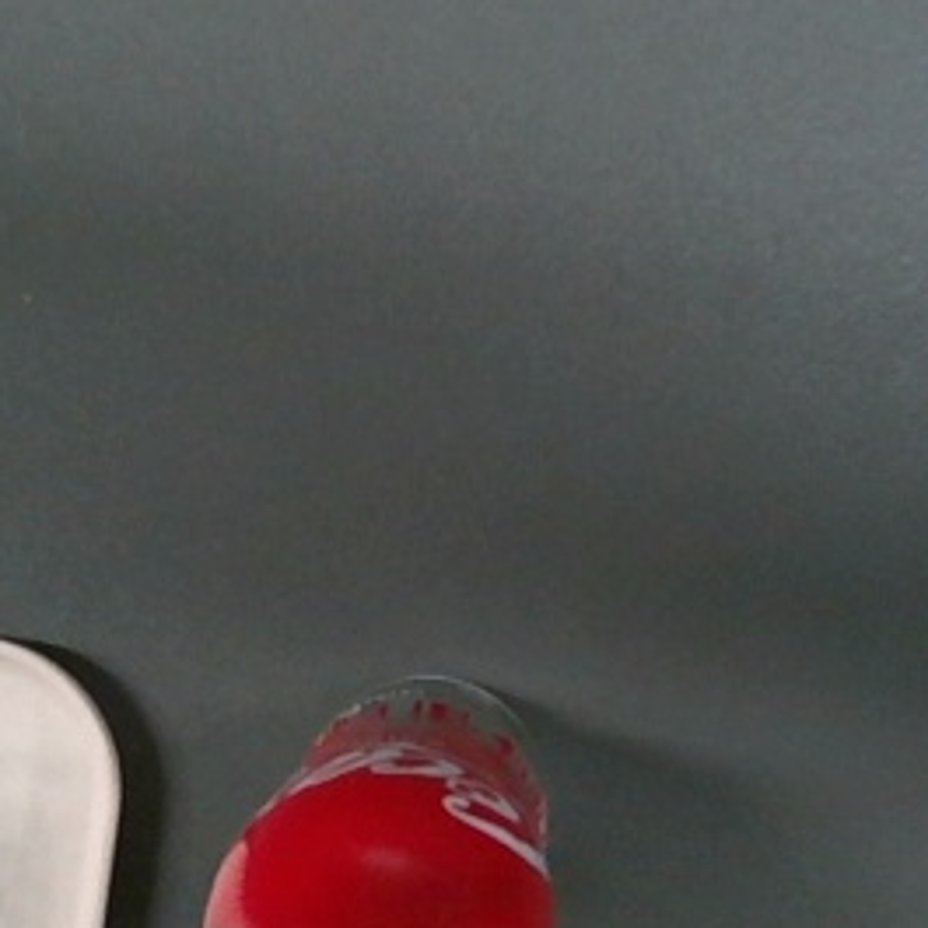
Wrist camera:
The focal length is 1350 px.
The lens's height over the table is 30.3 cm.
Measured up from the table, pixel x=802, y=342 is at 0.0 cm.
